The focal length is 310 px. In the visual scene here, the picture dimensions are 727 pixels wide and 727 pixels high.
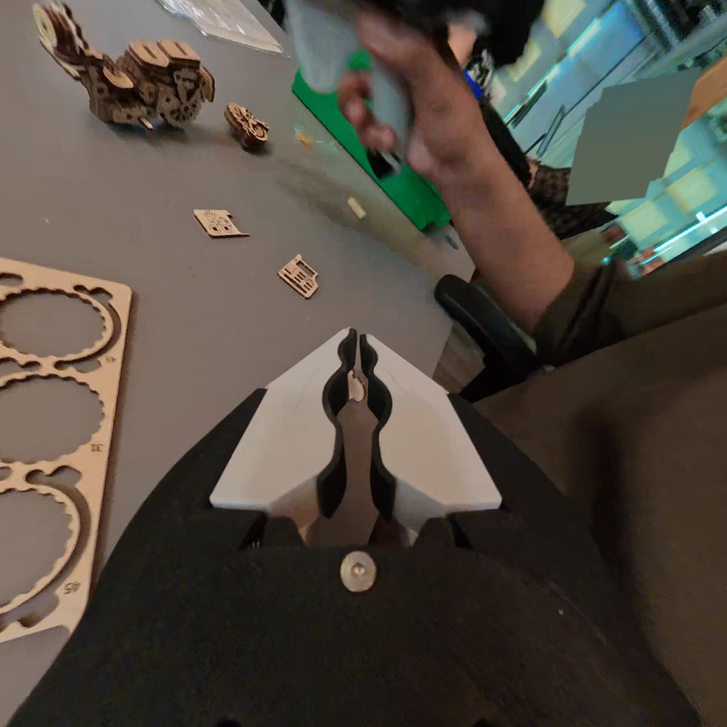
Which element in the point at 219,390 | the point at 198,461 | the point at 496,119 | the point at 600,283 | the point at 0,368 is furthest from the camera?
the point at 496,119

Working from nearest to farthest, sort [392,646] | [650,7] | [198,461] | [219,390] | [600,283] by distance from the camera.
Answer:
[392,646], [198,461], [219,390], [600,283], [650,7]

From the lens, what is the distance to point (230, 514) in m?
0.062

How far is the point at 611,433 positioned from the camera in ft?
0.660

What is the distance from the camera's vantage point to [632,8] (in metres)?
3.963

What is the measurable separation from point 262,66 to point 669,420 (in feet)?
1.900

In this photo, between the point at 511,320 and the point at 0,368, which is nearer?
the point at 0,368

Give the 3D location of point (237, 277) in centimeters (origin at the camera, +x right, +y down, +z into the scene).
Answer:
(-8.4, -5.8, 20.4)

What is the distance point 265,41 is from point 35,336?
0.572 m

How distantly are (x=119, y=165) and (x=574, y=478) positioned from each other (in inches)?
13.70

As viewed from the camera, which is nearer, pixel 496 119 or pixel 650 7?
pixel 496 119

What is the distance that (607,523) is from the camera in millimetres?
165

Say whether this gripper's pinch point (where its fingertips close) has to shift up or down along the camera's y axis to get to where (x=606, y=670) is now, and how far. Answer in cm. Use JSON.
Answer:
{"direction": "down", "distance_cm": 5.5}

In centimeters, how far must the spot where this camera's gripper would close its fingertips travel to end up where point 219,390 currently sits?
8.1

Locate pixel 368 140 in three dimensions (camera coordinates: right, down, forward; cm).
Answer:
(0.4, -17.3, 23.6)

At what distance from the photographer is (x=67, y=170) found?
16.6 centimetres

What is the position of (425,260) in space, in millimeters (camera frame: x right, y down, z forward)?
(87, -144, 425)

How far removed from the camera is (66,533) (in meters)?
0.102

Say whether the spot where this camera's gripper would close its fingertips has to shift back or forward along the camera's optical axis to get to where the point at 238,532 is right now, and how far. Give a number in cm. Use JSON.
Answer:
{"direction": "back", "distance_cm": 9.4}

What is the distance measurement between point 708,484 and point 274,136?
1.458 feet

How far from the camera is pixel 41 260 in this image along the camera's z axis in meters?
0.137

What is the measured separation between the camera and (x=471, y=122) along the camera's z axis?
220 mm

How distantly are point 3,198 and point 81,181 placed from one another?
1.52 inches

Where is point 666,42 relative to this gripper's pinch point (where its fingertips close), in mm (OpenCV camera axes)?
(3926, -4132, 3793)

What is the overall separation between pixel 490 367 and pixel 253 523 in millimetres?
415

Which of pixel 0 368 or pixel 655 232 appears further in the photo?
pixel 655 232

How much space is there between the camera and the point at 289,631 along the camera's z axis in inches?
1.72
